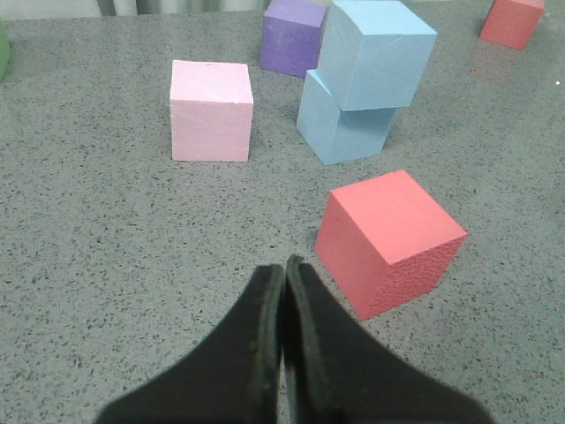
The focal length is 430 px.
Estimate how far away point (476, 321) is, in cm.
28.6
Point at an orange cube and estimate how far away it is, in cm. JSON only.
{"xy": [387, 242], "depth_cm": 24.4}
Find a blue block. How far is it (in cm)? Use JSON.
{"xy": [377, 46], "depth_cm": 30.1}
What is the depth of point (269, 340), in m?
0.082
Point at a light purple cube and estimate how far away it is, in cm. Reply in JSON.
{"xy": [293, 22], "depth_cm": 44.6}
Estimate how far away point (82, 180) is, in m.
0.331
